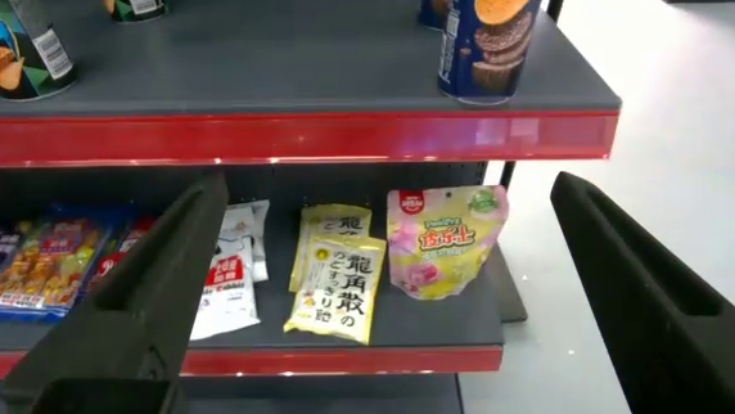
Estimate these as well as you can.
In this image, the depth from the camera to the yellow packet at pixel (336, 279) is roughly 69 centimetres.
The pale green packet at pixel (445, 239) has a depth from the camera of 62 centimetres.
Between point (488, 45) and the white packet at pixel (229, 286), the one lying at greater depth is the white packet at pixel (229, 286).
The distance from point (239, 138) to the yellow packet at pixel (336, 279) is 40 centimetres.
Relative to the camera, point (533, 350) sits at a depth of 119 centimetres.
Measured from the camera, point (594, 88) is 35 centimetres away.
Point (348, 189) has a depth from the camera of 81 centimetres.
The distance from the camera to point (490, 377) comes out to 113 centimetres.
